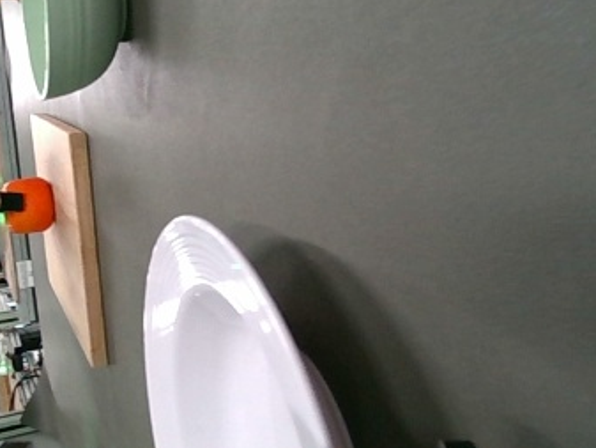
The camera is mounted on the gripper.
1. Which of the surface at [358, 114] or the surface at [494, 13] is the shorter distance from the camera?
The surface at [494, 13]
2. Along the viewing direction, how far away is the surface at [568, 34]? Roughly is fine.
14 centimetres
3. From this vantage point, how far off is the surface at [142, 154]? Roughly is fine.
46 centimetres
4. Quick one: depth of the surface at [308, 92]? Roughly is fine.
24 centimetres
5. Need to know how much deeper the surface at [138, 319] is than the surface at [370, 232]. Roughly is fine.
31 centimetres
